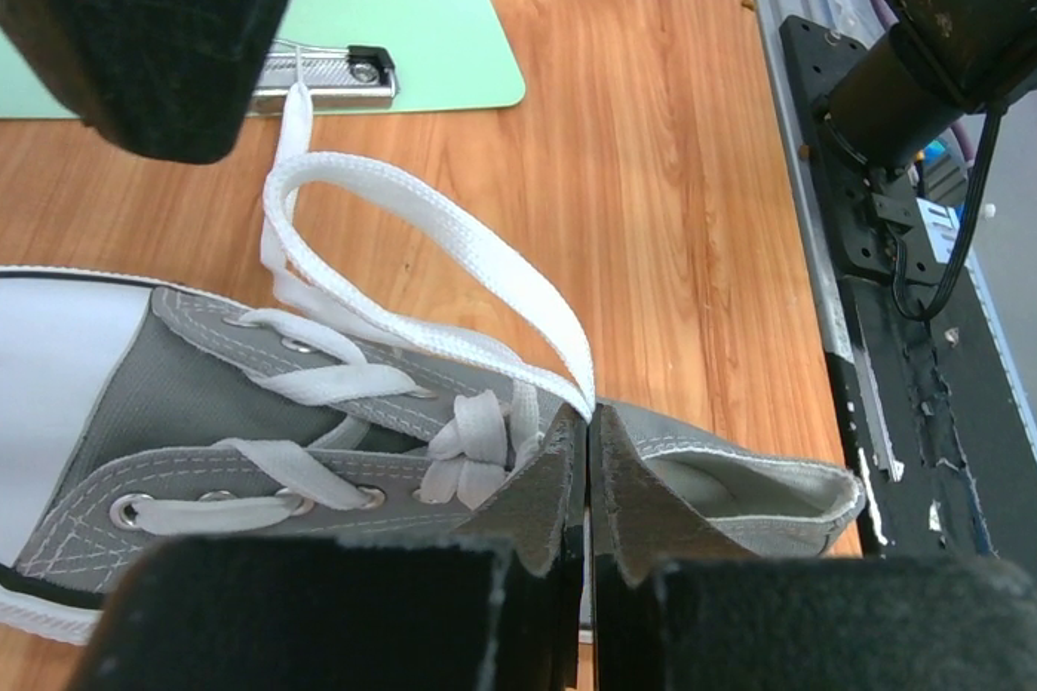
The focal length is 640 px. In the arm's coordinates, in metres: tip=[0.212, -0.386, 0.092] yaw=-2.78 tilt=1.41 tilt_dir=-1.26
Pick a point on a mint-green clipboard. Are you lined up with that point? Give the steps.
Mint-green clipboard: at (425, 17)
Where the gripper would land if it went straight down: (507, 503)
Error right in the image ~ -0.060 m
Error up in the image ~ 0.221 m
Image right, in the arm's axes = (cos(yaw), sin(yaw)) = (cos(-2.78), sin(-2.78)) = (-0.935, -0.354)
Image up, in the arm's axes = (-sin(yaw), cos(yaw)) = (0.354, -0.935)
Move = error right * image right + error up * image up = -0.060 * (-0.935, -0.354) + 0.221 * (0.354, -0.935) = (0.134, -0.185) m
Goal = tip + move = (0.212, -0.386) + (0.134, -0.185) = (0.346, -0.571) m
Distance to move = sqrt(0.134**2 + (-0.185)**2) = 0.228 m
Lined up (within 0.02 m)? 0.228 >= 0.02, so no
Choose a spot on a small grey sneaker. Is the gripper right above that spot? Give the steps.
Small grey sneaker: at (171, 412)
Where the gripper would land if it went straight down: (507, 503)
Error right in the image ~ -0.092 m
Error up in the image ~ 0.000 m
Image right, in the arm's axes = (cos(yaw), sin(yaw)) = (cos(-2.78), sin(-2.78)) = (-0.935, -0.354)
Image up, in the arm's axes = (-sin(yaw), cos(yaw)) = (0.354, -0.935)
Move = error right * image right + error up * image up = -0.092 * (-0.935, -0.354) + 0.000 * (0.354, -0.935) = (0.086, 0.033) m
Goal = tip + move = (0.212, -0.386) + (0.086, 0.033) = (0.298, -0.353) m
Distance to move = sqrt(0.086**2 + 0.033**2) = 0.092 m
Lined up (within 0.02 m)? 0.092 >= 0.02, so no
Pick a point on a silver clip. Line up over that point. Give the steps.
Silver clip: at (346, 76)
Where the gripper would land if it went straight down: (507, 503)
Error right in the image ~ -0.084 m
Error up in the image ~ 0.165 m
Image right, in the arm's axes = (cos(yaw), sin(yaw)) = (cos(-2.78), sin(-2.78)) = (-0.935, -0.354)
Image up, in the arm's axes = (-sin(yaw), cos(yaw)) = (0.354, -0.935)
Move = error right * image right + error up * image up = -0.084 * (-0.935, -0.354) + 0.165 * (0.354, -0.935) = (0.137, -0.125) m
Goal = tip + move = (0.212, -0.386) + (0.137, -0.125) = (0.349, -0.511) m
Distance to move = sqrt(0.137**2 + (-0.125)**2) = 0.185 m
Lined up to begin with (within 0.02 m)? 0.185 >= 0.02, so no
